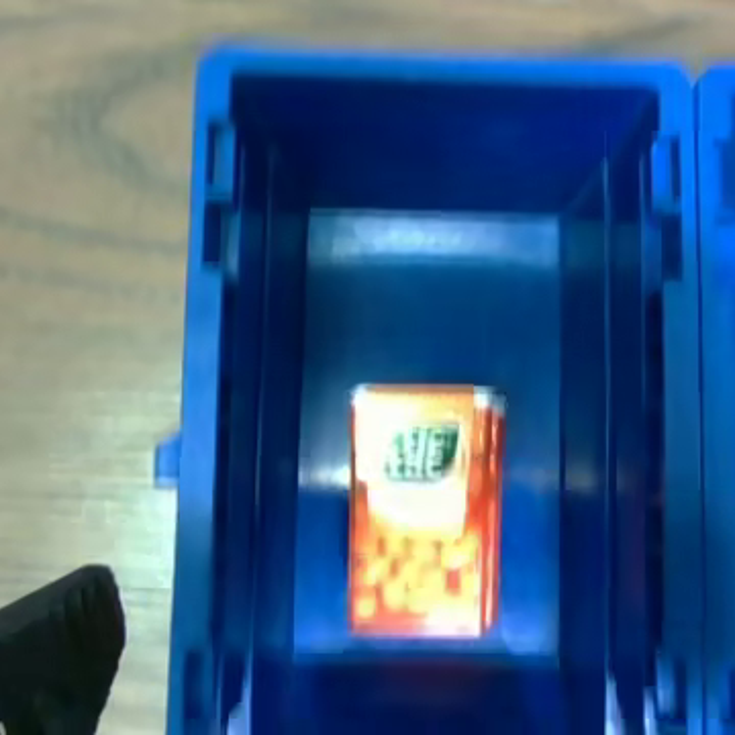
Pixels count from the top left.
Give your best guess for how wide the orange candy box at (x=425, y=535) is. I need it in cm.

3.6

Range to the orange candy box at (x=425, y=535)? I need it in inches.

6.2

